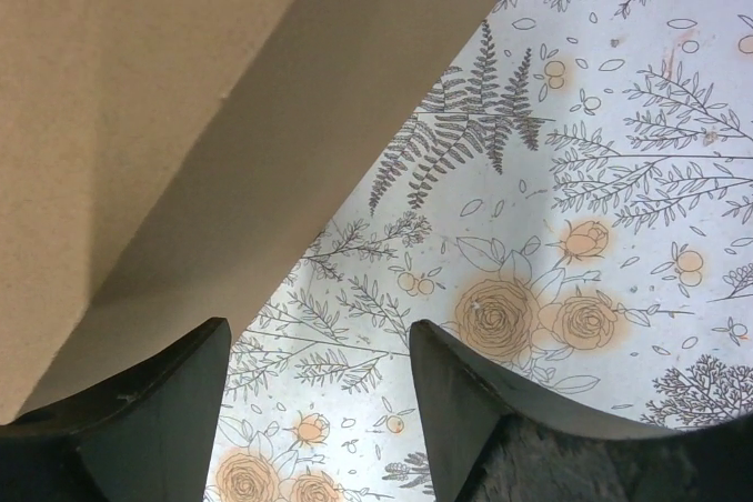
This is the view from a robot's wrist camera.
**Which way should the end effector shift to line up with the box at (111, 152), left or right?
[1] left [2] right**
[1] left

